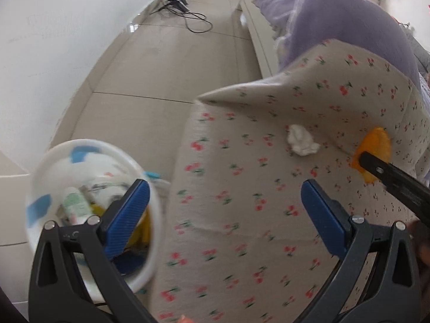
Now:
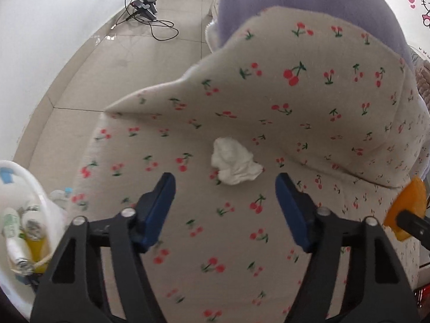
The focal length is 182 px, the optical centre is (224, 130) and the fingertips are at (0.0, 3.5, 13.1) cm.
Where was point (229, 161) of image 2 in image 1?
[299, 140]
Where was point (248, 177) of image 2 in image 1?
[311, 151]
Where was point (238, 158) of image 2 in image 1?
[304, 138]
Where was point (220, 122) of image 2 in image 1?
[291, 113]
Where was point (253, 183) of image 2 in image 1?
[312, 156]
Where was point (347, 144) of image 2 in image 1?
[369, 135]
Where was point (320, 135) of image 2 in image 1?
[353, 127]
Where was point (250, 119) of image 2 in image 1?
[313, 113]
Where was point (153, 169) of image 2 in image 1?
[250, 144]
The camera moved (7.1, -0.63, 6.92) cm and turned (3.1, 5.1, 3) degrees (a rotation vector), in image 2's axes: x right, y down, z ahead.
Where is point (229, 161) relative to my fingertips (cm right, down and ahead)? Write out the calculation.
Match in image 1: (299, 140)
Lens distortion: too large to triangulate
Depth ≈ 14.5 cm
Right of the camera = (x - centre x) × depth / focal length = (229 - 224) × 14.5 / 182 = 0.4 cm
Down from the camera = (y - centre y) × depth / focal length = (161 - 130) × 14.5 / 182 = 2.5 cm
From the fingertips = (right, down, depth) - fingertips = (0.4, 2.5, 14.5) - (0.0, 3.5, 13.1) = (0.4, -1.0, 1.4) cm
Is that point where the fingertips would close? no
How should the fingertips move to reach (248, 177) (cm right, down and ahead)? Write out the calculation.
Match in image 1: (311, 151)
Lens distortion: too large to triangulate
Depth ≈ 14.6 cm
Right of the camera = (x - centre x) × depth / focal length = (248 - 224) × 14.6 / 182 = 1.9 cm
Down from the camera = (y - centre y) × depth / focal length = (177 - 130) × 14.6 / 182 = 3.8 cm
From the fingertips = (right, down, depth) - fingertips = (1.9, 3.8, 14.6) - (0.0, 3.5, 13.1) = (1.9, 0.3, 1.5) cm
Is that point where the fingertips would close? maybe
